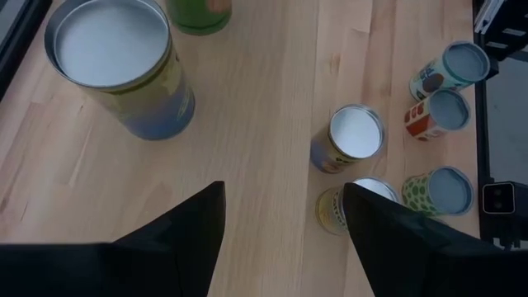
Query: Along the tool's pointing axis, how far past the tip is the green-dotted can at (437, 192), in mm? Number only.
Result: 211
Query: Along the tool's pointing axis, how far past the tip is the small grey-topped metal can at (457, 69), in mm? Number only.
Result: 288
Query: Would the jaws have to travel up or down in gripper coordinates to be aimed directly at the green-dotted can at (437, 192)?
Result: down
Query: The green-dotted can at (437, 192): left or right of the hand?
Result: right
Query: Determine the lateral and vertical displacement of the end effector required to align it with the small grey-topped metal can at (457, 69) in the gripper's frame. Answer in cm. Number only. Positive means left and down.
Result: (-25.5, -3.6)
